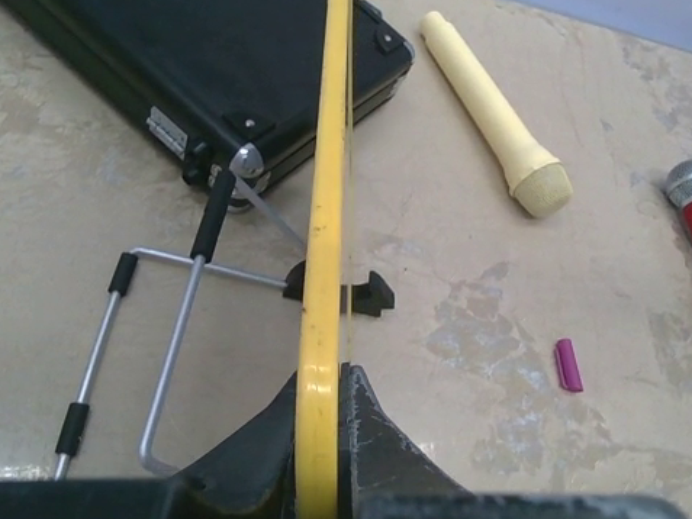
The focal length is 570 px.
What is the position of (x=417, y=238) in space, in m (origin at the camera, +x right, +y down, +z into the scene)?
(0.056, -0.016, 0.443)

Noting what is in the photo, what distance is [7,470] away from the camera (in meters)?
0.279

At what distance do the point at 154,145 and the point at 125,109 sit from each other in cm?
3.0

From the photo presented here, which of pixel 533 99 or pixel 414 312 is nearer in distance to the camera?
pixel 414 312

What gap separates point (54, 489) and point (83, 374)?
12.22 inches

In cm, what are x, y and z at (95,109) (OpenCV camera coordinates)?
(-17.3, -10.4, 39.9)

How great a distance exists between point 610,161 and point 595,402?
0.280m

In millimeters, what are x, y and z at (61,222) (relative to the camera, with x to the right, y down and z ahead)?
(-174, -22, 351)

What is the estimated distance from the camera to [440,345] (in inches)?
15.84

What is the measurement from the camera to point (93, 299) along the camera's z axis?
0.335 m

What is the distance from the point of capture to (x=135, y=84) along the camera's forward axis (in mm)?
362

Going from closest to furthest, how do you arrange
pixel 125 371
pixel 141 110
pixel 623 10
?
pixel 125 371
pixel 141 110
pixel 623 10

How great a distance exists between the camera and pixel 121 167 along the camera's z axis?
1.259 ft

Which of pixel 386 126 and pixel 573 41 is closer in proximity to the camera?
pixel 386 126

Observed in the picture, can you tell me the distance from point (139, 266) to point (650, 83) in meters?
0.656

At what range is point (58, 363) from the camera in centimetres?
31.2

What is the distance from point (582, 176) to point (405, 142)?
197 millimetres

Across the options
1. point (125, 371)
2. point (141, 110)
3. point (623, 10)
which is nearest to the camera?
point (125, 371)

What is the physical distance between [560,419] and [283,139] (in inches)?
11.08

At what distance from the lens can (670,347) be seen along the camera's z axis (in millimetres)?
484

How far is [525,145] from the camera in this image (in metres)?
0.483

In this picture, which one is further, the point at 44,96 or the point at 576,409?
the point at 576,409

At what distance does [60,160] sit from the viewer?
0.371 m
